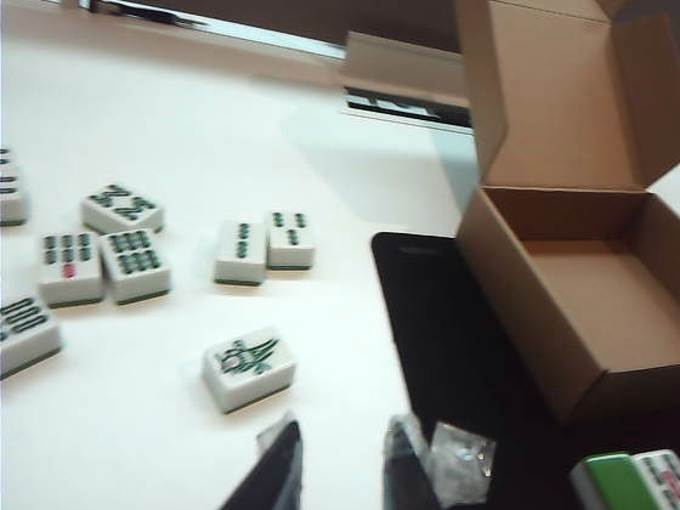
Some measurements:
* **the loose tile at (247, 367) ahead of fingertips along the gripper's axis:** 165 mm
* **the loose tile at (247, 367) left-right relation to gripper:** left
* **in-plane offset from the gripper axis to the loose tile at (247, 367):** left 77 mm, then down 140 mm
